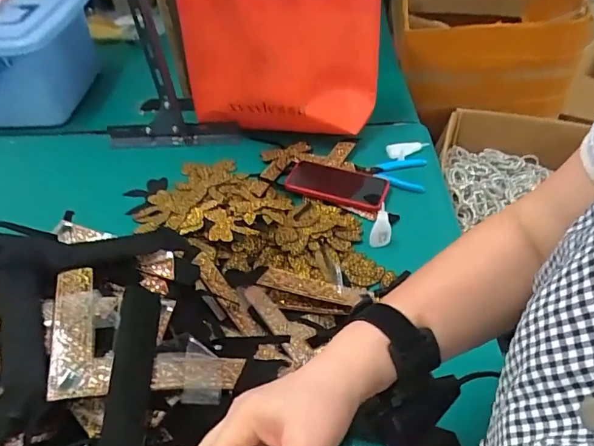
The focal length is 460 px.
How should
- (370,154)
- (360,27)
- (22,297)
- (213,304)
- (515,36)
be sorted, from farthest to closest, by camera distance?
(515,36), (370,154), (360,27), (213,304), (22,297)

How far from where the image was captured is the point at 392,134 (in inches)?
33.53

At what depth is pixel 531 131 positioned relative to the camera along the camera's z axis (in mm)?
1070

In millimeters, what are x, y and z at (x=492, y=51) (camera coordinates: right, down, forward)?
(405, -353, 942)

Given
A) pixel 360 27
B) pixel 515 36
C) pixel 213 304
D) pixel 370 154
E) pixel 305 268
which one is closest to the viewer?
pixel 213 304

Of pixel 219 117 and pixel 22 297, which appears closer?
pixel 22 297

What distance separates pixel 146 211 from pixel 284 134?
271 mm

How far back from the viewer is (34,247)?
46.1cm

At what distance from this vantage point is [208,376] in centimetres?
39.5

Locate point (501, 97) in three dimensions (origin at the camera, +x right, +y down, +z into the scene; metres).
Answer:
(0.463, -0.283, 1.021)

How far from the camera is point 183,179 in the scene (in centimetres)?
79.5

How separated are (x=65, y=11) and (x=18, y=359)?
75.6 cm

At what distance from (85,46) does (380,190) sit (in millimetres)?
723

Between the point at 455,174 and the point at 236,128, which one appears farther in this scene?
the point at 455,174

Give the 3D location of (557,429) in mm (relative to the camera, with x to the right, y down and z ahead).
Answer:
(129, 102, 216)

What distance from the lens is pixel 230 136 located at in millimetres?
867

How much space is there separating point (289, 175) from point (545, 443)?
24.18 inches

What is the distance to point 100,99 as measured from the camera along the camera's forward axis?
3.698ft

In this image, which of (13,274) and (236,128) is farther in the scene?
(236,128)

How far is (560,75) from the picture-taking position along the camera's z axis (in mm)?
1006

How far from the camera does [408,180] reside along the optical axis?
772 mm

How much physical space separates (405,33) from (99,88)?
701 mm

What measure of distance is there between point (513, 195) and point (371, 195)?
0.432 m
